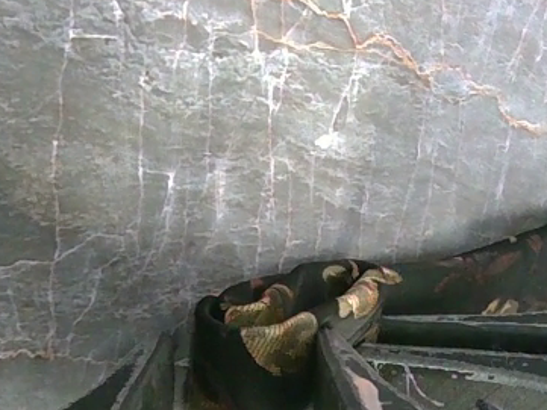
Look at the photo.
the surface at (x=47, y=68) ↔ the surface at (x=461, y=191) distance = 13.4 centimeters
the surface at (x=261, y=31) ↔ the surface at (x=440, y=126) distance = 7.0 centimeters
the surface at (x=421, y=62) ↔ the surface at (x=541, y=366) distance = 8.8 centimeters
